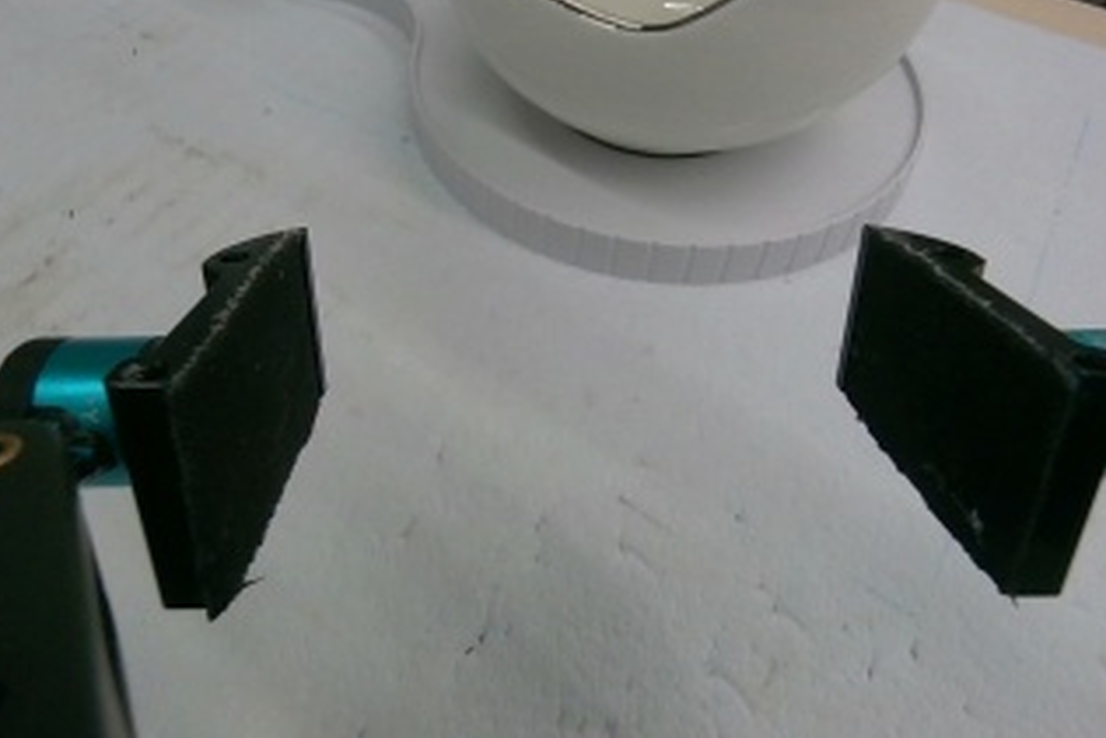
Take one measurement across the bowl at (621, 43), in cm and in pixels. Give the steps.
True span ≈ 11.2 cm
Edge pixels: (463, 26), (918, 26)
Span in pixels = 918 − 463 = 455 px
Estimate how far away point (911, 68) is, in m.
0.254
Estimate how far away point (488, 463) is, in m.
0.177
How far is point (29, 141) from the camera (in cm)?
24.4
